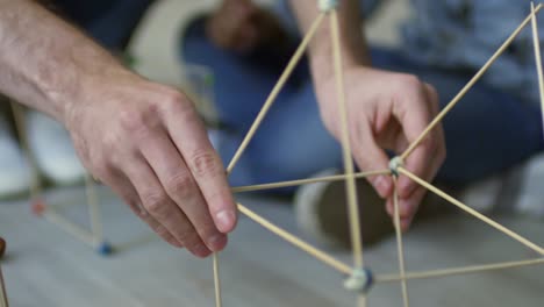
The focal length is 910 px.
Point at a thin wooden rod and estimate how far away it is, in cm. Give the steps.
Location: (345, 144)
Edge pixels: (334, 9), (359, 268)
Apparent size = sqrt((359 - 334)^2 + (268 - 9)^2) = 260 px
Real size: about 18.0 cm
Depth = focal length * real size / apparent size = 910 * 18.0 / 260 = 63.0 cm
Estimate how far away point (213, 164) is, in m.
0.732
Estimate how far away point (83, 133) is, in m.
0.761
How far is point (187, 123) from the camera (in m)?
0.733
